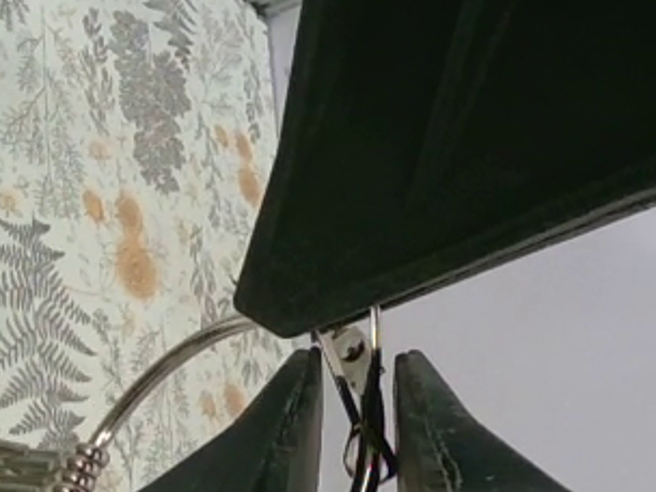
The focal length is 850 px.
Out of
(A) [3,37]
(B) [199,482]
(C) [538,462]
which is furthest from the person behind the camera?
(C) [538,462]

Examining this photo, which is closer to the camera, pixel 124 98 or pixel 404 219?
pixel 404 219

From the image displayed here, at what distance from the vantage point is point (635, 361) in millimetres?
687

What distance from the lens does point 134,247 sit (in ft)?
2.001

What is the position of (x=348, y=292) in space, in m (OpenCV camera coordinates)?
(0.003, 0.007, 0.128)

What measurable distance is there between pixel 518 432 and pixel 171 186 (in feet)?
1.164

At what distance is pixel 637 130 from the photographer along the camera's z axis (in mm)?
104

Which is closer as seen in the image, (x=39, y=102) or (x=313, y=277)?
(x=313, y=277)

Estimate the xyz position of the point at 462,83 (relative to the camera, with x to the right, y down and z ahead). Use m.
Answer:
(0.018, -0.022, 0.113)

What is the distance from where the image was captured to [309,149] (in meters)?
0.128

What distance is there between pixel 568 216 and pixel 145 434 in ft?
1.637

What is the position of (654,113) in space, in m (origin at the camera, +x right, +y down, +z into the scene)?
(0.040, -0.016, 0.103)

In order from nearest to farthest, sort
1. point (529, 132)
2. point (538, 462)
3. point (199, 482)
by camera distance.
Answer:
1. point (199, 482)
2. point (529, 132)
3. point (538, 462)

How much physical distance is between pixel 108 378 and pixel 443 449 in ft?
1.568

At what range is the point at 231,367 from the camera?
26.94 inches

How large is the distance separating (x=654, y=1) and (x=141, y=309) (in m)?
0.528

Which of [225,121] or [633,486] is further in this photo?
[225,121]

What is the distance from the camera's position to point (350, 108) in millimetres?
124

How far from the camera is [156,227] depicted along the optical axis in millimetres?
640

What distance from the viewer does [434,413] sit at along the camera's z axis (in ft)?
0.357

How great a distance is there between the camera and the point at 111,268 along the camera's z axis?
578mm

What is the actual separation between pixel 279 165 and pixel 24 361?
397mm

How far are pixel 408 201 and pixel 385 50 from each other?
0.071 feet
